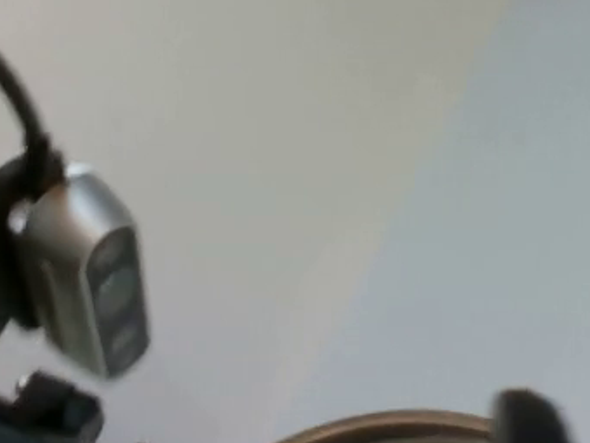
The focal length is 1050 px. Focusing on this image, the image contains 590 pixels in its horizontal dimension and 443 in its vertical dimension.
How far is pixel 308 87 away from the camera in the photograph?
44.84 inches

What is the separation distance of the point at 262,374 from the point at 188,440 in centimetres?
10.5

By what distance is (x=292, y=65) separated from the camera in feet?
3.70

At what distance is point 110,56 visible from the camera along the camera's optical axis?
105.8 centimetres

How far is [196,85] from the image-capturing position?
1.09m

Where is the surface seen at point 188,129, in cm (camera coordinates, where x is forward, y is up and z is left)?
(109.9, 9.6, 11.1)

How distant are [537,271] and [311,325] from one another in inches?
12.99

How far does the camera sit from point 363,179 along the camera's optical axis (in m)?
1.18

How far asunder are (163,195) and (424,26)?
13.78 inches

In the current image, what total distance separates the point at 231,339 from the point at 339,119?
0.882 feet

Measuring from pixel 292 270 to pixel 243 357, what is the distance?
10.8 cm

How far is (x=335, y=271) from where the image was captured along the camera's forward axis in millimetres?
1188

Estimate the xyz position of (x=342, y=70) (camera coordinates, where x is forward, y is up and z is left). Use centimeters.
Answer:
(115.1, 16.6, -5.2)

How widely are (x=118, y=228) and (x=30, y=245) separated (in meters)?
0.03

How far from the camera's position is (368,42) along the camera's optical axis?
1.16 metres

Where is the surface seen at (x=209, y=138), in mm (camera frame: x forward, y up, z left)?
(1109, 88, 90)

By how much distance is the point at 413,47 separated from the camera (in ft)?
3.86

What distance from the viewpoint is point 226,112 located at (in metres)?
1.11
